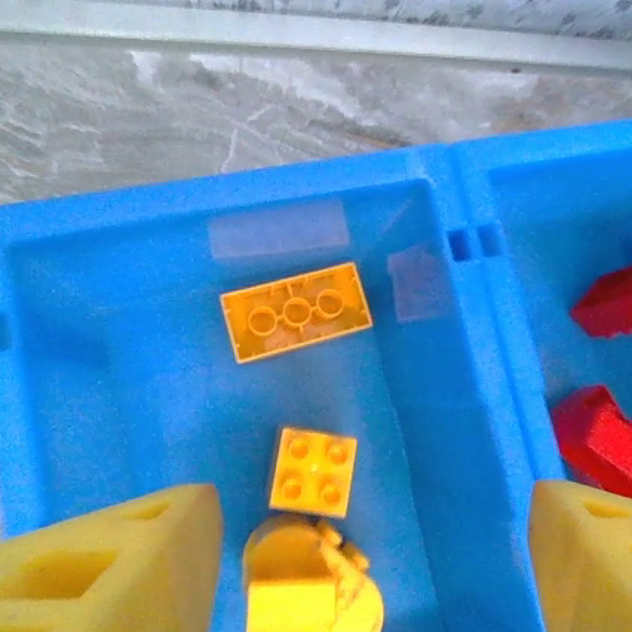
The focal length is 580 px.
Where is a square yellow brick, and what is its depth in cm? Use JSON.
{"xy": [313, 474], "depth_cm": 24.0}
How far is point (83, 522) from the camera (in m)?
0.076
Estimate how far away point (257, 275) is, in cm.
26.9
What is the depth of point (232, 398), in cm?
27.6
